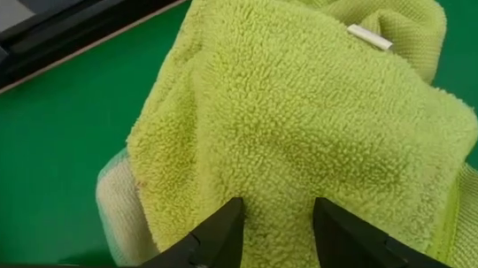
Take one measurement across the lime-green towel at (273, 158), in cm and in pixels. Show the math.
True size ~ 16.0 cm
Edge pixels: (113, 158), (466, 158)
Size in pixels = 466 - 113 = 353 px
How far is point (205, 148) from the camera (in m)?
0.12
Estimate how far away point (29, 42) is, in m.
0.18
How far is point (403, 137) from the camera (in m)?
0.11
